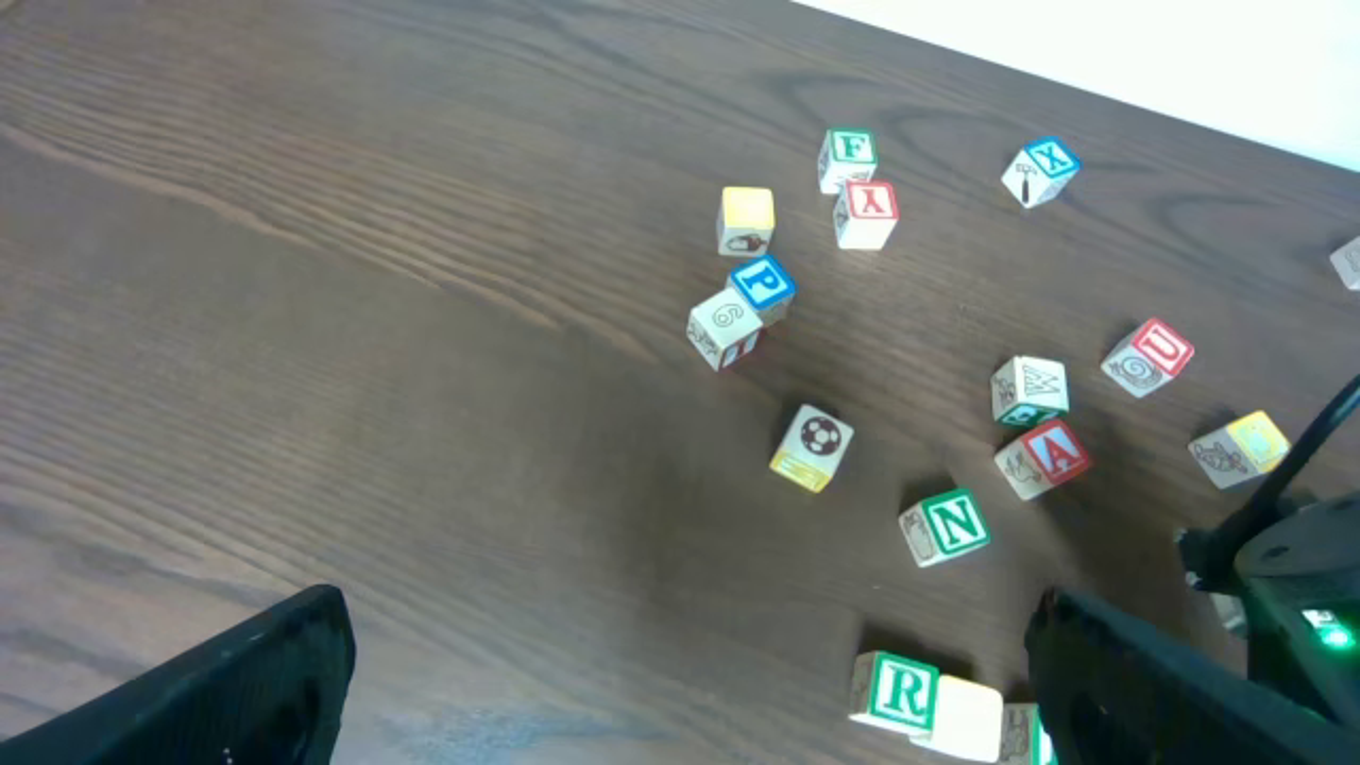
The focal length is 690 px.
**Question:** How much is the width of the plain-sided block at <814, 445>?
**Answer:** 1.1 inches

**Question:** Find the true width of the pale block at <725, 326>.
**Answer:** 1.5 inches

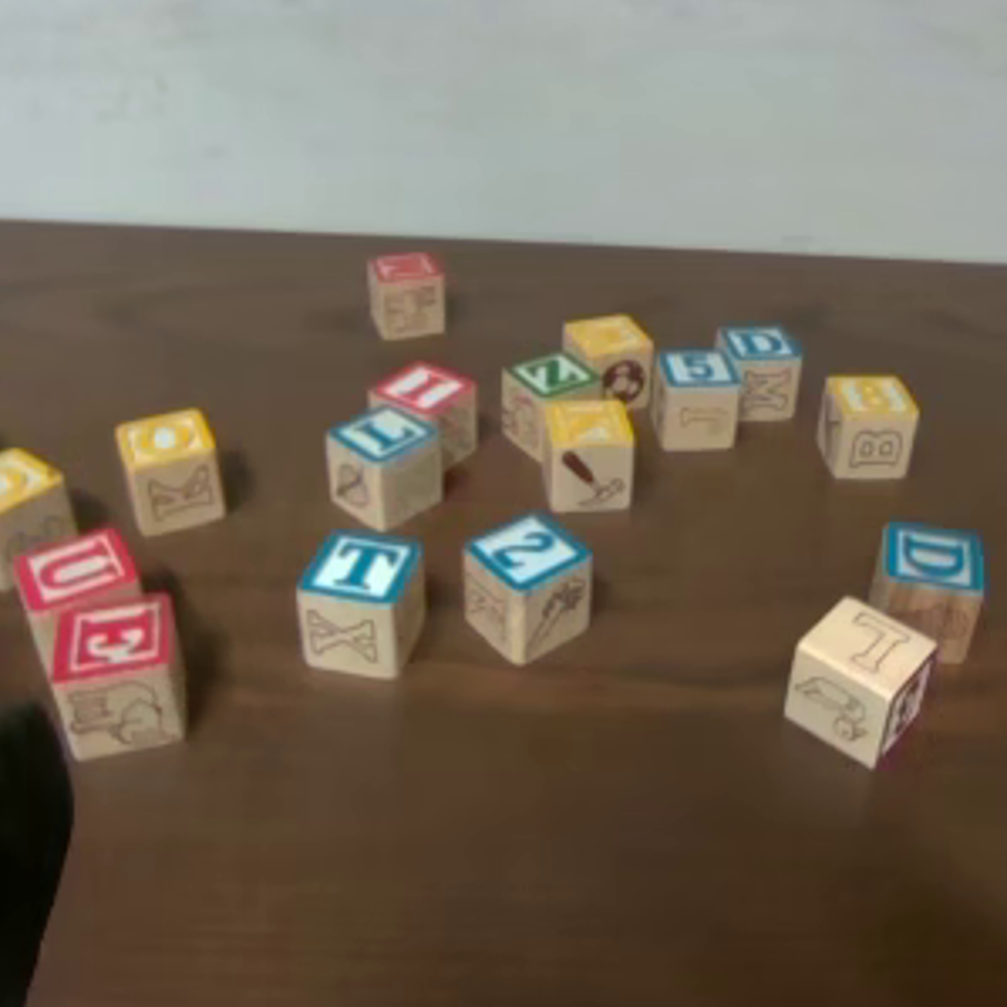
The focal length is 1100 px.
**Question:** How much is the width of the pale wooden cube at <863, 661>?
**Answer:** 1.5 inches

